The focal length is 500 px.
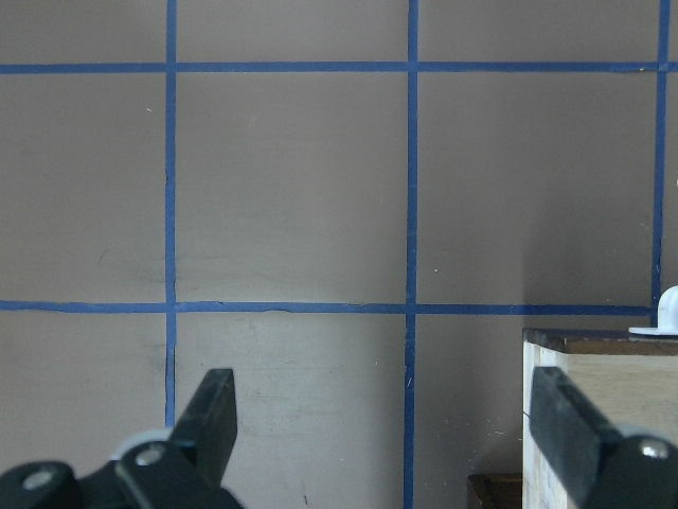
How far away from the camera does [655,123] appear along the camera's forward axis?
48.0 cm

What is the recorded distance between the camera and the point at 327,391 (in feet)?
1.61

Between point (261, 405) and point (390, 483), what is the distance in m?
0.15

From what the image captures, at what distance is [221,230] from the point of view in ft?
1.61

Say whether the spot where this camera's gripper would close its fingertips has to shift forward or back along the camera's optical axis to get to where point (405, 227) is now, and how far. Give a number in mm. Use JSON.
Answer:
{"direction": "forward", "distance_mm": 328}

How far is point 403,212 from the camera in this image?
1.597 ft

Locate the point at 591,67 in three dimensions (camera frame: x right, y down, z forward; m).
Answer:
(0.238, -0.181, 0.480)

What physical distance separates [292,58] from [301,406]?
34.3 centimetres

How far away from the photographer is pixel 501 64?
48.2 cm

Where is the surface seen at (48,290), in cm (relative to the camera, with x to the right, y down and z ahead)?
(-30.0, 3.7, 49.5)

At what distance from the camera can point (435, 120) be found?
484mm

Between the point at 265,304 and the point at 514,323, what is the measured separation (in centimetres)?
24.6

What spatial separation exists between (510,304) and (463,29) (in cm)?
27.3

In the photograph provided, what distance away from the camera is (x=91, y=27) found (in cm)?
48.9

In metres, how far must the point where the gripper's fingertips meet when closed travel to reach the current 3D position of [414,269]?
0.33

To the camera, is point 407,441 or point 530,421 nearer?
point 530,421

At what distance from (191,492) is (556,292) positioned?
0.47 metres

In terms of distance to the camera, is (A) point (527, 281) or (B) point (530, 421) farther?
(A) point (527, 281)

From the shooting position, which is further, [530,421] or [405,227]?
[405,227]

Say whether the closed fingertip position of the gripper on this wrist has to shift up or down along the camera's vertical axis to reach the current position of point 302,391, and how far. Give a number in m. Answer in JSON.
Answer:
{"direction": "down", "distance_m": 0.099}

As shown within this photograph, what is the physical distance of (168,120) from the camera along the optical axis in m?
0.49

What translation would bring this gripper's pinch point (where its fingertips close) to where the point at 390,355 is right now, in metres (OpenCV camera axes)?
(0.031, 0.063, 0.330)

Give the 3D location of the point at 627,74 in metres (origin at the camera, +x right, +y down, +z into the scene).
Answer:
(0.273, -0.174, 0.480)

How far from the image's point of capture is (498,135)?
1.586 ft

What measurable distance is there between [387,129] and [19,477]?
0.44m
